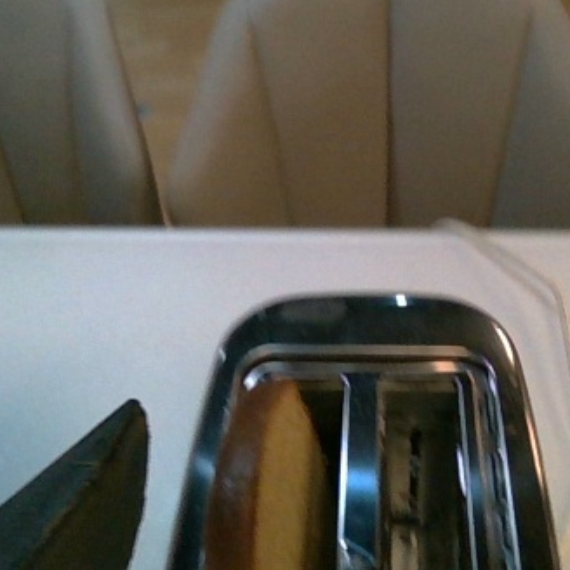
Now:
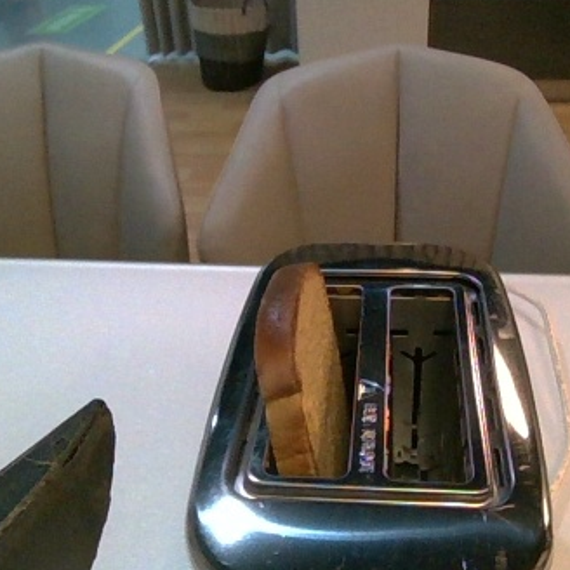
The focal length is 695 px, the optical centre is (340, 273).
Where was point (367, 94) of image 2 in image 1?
[352, 8]
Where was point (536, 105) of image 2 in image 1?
[551, 16]
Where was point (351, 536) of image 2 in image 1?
out of view
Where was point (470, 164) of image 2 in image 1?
[473, 89]
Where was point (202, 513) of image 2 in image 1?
out of view
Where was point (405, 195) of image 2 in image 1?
[399, 125]
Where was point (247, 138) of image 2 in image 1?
[213, 69]
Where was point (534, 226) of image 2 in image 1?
[546, 163]
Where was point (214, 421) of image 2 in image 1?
out of view
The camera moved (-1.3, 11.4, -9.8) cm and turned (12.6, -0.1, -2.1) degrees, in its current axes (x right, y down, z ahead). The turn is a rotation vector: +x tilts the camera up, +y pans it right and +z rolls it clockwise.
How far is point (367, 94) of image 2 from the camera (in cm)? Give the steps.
Match in image 1: (352, 8)
Lens distortion: small
With the camera's turn undone = (352, 8) rotated by (-12.6, 0.1, 2.1) degrees = (359, 173)
Parallax in y = 173 − 94 = 79 px
Pixels from centre = 173 − 273 = -100 px
Depth = (focal length × move down − pixels from centre × move ahead) ÷ parallax = (695 × 11.4 − (-100) × (-9.8)) ÷ 79 = (7923 − 980) ÷ 79 = 6943 ÷ 79 = 87.9 cm
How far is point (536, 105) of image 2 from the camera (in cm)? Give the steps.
Match in image 1: (551, 16)
Lens distortion: small
With the camera's turn undone = (551, 16) rotated by (-12.6, 0.1, 2.1) degrees = (547, 186)
Parallax in y = 186 − 105 = 81 px
Pixels from centre = 186 − 273 = -87 px
Depth = (focal length × move down − pixels from centre × move ahead) ÷ parallax = (695 × 11.4 − (-87) × (-9.8)) ÷ 81 = (7923 − 852.6) ÷ 81 = 7070.4 ÷ 81 = 87.3 cm
